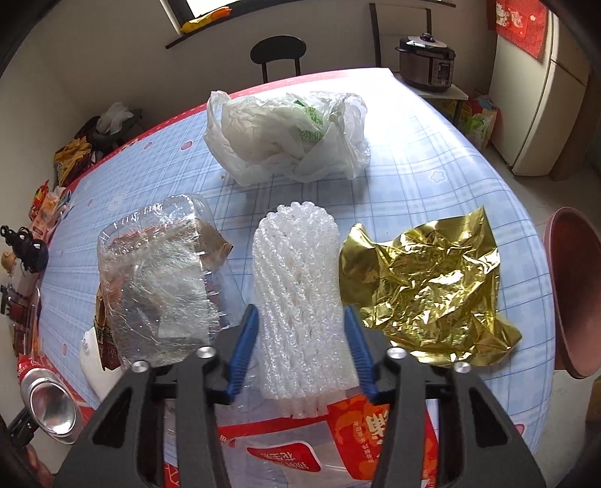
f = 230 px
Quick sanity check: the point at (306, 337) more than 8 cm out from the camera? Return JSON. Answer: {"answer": true}
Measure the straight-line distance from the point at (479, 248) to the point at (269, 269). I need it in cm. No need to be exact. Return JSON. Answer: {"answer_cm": 15}
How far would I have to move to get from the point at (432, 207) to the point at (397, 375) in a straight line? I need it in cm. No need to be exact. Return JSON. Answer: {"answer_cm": 17}
